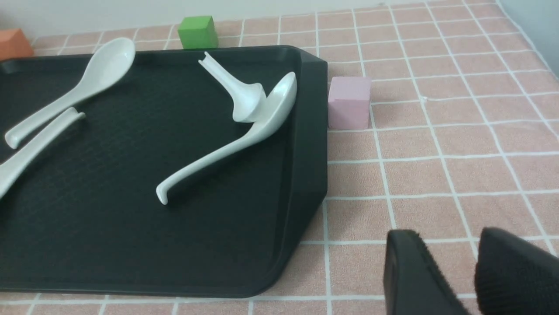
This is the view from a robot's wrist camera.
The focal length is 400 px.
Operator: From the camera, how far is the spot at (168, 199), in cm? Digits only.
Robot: 31.7
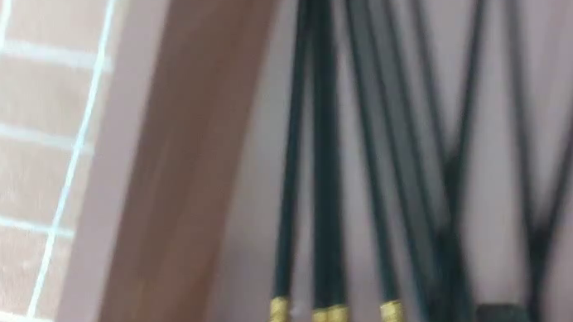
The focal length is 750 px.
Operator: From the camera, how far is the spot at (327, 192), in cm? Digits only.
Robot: 34.7
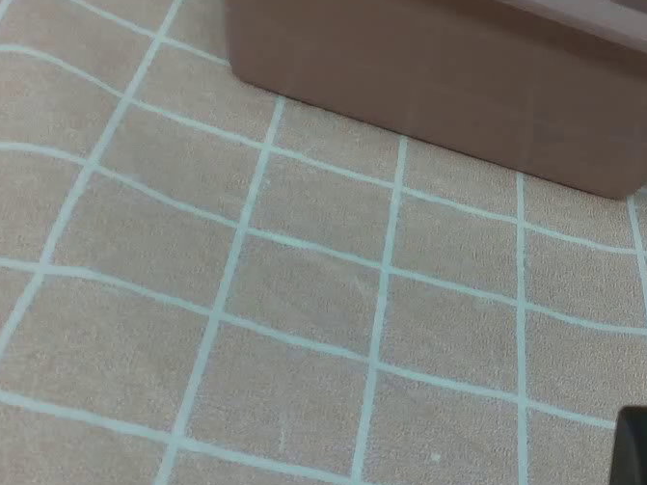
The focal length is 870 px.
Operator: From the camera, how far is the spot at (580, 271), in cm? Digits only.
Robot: 30.8
